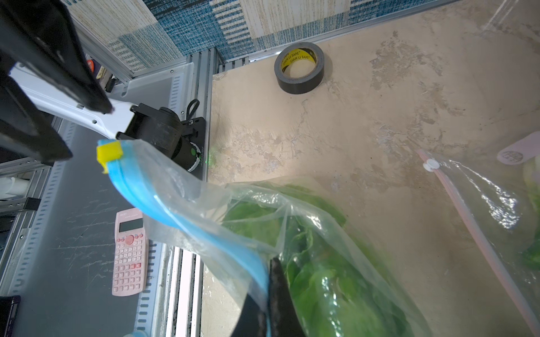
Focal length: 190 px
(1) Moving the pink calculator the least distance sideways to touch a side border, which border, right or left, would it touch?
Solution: left
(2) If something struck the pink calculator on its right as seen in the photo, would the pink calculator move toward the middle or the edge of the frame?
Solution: the edge
